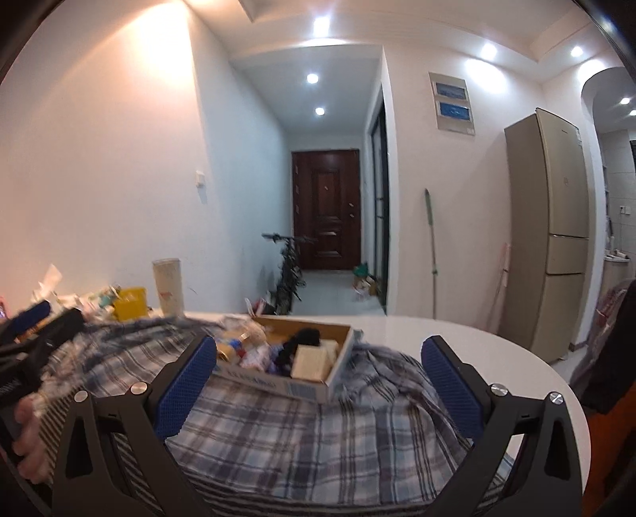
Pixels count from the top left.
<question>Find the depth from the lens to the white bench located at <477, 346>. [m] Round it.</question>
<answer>0.42 m</answer>
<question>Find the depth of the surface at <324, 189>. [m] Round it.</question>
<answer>4.12 m</answer>
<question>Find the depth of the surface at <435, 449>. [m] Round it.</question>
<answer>0.20 m</answer>
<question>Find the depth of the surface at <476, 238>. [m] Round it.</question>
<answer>1.46 m</answer>
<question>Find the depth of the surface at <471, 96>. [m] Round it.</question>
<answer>1.25 m</answer>
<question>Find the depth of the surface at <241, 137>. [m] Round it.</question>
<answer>1.92 m</answer>
